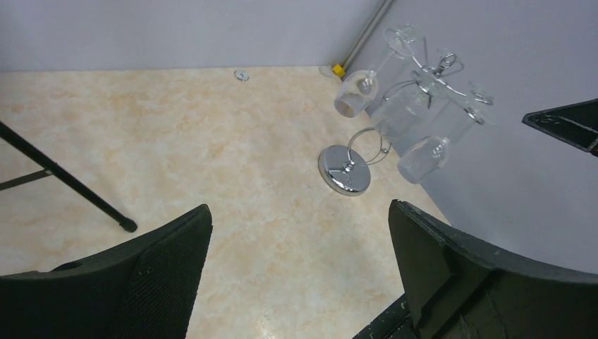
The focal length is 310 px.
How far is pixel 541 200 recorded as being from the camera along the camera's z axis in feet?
2.441

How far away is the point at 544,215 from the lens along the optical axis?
746mm

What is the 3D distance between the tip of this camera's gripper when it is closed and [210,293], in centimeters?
41.3

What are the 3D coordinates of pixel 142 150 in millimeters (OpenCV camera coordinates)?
(-307, -36, 576)

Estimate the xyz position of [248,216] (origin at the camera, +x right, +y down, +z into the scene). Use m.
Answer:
(-0.108, 0.092, 0.597)

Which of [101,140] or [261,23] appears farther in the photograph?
[261,23]

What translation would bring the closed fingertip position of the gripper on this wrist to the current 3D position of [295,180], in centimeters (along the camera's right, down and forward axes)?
(-2.0, 0.6, 55.2)

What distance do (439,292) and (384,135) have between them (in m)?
0.465

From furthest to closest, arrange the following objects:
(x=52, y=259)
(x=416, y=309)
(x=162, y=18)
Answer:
(x=162, y=18)
(x=52, y=259)
(x=416, y=309)

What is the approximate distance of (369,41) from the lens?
3.314 feet

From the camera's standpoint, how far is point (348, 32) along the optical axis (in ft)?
3.188

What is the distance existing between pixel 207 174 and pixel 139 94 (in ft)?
0.772

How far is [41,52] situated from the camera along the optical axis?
1.805ft

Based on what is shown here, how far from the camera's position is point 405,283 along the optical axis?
128 mm

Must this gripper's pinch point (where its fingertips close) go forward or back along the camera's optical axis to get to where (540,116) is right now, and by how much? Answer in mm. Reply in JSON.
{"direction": "forward", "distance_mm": 255}

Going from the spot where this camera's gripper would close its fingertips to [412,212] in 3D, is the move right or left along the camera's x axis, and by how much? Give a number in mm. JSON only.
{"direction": "right", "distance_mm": 45}

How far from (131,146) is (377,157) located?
0.624 m

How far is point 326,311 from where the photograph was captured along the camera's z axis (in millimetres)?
557

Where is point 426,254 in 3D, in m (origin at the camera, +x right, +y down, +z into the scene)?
(0.043, 0.030, 0.106)

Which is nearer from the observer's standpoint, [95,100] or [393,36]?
[393,36]

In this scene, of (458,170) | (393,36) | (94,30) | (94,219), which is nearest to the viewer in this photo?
(94,219)

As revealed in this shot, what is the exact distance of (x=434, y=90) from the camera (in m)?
0.472

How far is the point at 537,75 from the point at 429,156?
16.59 inches

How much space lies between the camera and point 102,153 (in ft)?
1.765

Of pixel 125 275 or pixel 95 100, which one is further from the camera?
pixel 95 100

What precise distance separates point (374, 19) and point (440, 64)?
0.507 meters

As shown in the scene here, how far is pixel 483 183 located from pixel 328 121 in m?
0.465
